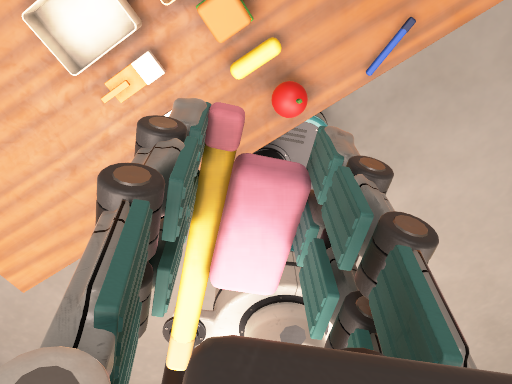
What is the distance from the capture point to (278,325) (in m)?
0.770

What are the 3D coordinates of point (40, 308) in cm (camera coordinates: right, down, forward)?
(-113.1, 61.2, 219.3)

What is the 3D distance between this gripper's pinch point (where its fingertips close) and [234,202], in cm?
0.9

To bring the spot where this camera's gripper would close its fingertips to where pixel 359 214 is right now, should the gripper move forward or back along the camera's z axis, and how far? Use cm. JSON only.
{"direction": "back", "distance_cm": 4.3}

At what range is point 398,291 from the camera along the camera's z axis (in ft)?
0.291

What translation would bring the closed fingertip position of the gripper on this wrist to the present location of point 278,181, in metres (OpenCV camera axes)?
(0.009, -0.005, 0.001)

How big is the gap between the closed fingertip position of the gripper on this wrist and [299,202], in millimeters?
18

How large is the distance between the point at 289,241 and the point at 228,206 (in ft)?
0.093

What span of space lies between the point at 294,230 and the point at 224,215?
2.8 cm

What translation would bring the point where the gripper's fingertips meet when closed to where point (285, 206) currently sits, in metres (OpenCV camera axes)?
(0.012, 0.005, 0.006)

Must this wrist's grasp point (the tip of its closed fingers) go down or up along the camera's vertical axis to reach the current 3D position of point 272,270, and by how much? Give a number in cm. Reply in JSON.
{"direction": "down", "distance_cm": 3.1}

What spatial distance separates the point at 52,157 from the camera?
0.917 metres

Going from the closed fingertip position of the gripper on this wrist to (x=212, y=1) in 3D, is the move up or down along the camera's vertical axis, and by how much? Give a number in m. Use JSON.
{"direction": "up", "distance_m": 0.322}

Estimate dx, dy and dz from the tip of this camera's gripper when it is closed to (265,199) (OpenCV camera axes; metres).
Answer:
(0.004, 0.002, 0.004)

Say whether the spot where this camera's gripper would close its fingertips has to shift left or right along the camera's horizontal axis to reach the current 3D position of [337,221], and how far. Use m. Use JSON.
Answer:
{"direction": "right", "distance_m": 0.024}

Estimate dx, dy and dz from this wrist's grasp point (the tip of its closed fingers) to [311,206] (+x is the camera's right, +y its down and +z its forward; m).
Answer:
(0.022, 0.005, 0.010)

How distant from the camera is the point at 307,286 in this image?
0.140 m

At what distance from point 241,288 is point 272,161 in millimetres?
56

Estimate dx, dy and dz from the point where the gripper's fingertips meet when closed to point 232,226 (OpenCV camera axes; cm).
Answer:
(-0.8, 1.2, 1.0)

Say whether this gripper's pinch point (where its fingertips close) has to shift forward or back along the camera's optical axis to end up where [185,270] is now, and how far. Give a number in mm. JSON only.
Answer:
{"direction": "forward", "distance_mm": 31}
